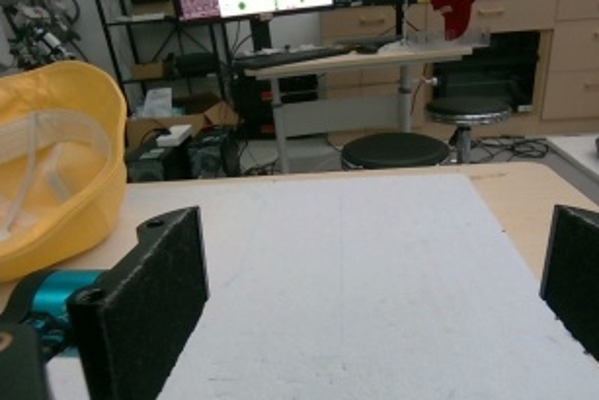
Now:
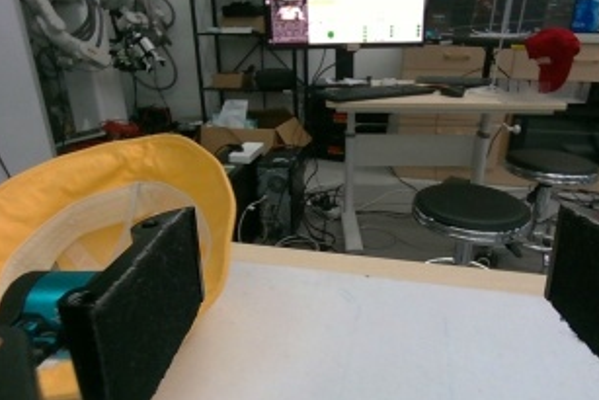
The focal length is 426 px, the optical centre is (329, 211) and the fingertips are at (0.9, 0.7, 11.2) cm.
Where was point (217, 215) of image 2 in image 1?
[111, 122]
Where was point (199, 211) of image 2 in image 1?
[98, 125]
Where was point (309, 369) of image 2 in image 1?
[217, 245]
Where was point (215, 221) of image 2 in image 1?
[110, 127]
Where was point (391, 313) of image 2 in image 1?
[293, 200]
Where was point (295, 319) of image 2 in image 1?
[205, 216]
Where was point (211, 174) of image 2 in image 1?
[103, 89]
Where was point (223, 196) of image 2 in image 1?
[114, 102]
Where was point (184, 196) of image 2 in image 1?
[81, 116]
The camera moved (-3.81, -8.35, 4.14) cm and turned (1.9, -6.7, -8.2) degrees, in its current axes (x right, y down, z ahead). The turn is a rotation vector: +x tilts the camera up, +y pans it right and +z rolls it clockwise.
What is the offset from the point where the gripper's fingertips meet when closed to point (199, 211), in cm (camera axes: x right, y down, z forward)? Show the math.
Same point in image 1: (98, 125)
Lens distortion: small
With the camera's turn undone = (98, 125) rotated by (-1.9, 6.7, 8.2) degrees = (173, 117)
Parallax in y = 117 − 211 = -94 px
Pixels from centre = 117 − 211 = -94 px
Depth = (focal length × move down − pixels from centre × move ahead) / parallax = (426 × (-8.35) − (-94) × 4.14) / (-94) = (-3557.1 − (-389.16)) / (-94) = -3167.94 / (-94) = 33.7 cm
Right of the camera = (x − centre x) × depth / focal length = (199 − 329) × 33.7 / 426 = -10.3 cm
Down from the camera = (y − centre y) × depth / focal length = (211 − 211) × 33.7 / 426 = 0.0 cm
Offset = (right, down, depth) − fingertips = (-10.3, 0.0, 33.7) − (0.9, 0.7, 11.2) = (-11.2, -0.7, 22.5) cm
Is that point where the fingertips would close? no
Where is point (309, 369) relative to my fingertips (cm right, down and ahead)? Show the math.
Same point in image 1: (217, 245)
Lens distortion: small
With the camera's turn undone = (217, 245) rotated by (-1.9, 6.7, 8.2) degrees = (264, 246)
Parallax in y = 246 − 369 = -123 px
Pixels from centre = 246 − 211 = 35 px
Depth = (focal length × move down − pixels from centre × move ahead) / parallax = (426 × (-8.35) − 35 × 4.14) / (-123) = (-3557.1 − 144.9) / (-123) = -3702 / (-123) = 30.1 cm
Right of the camera = (x − centre x) × depth / focal length = (309 − 329) × 30.1 / 426 = -1.4 cm
Down from the camera = (y − centre y) × depth / focal length = (369 − 211) × 30.1 / 426 = 11.2 cm
Offset = (right, down, depth) − fingertips = (-1.4, 11.2, 30.1) − (0.9, 0.7, 11.2) = (-2.3, 10.5, 18.9) cm
Is that point where the fingertips would close? no
